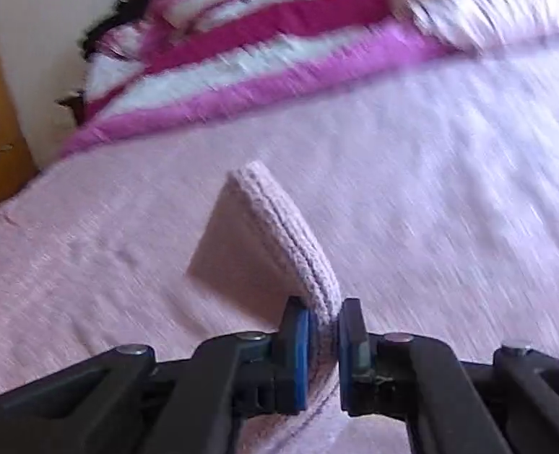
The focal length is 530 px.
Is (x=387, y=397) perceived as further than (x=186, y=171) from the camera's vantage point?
No

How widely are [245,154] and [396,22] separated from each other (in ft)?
1.529

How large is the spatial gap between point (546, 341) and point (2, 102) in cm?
280.0

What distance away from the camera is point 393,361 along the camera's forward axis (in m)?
0.100

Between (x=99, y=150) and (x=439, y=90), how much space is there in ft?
2.793

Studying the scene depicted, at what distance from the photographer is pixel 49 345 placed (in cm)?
50.3

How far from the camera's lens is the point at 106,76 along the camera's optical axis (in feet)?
6.371

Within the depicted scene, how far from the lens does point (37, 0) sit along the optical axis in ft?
7.443

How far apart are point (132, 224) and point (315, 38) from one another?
91.4 centimetres

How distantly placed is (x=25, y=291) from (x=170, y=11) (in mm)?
1427

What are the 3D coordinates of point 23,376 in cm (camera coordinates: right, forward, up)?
(-24.3, 45.8, -14.4)

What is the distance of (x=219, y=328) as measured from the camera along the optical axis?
0.442 m

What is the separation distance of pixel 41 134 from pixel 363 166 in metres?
2.405

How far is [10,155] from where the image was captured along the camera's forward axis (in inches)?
100.46

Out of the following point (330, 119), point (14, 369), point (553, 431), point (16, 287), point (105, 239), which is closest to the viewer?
point (553, 431)

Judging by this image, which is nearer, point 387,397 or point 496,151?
point 387,397

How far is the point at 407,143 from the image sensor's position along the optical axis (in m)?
0.727

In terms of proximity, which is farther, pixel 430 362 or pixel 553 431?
pixel 430 362

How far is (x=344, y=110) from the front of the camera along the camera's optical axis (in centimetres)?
96.0

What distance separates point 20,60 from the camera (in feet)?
8.051

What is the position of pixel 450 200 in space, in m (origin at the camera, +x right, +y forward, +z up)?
(0.175, 0.538, 0.026)

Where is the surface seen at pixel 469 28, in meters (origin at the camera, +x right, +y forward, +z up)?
(0.385, 1.007, 0.405)

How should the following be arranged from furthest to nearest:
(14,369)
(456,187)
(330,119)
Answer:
(330,119), (456,187), (14,369)
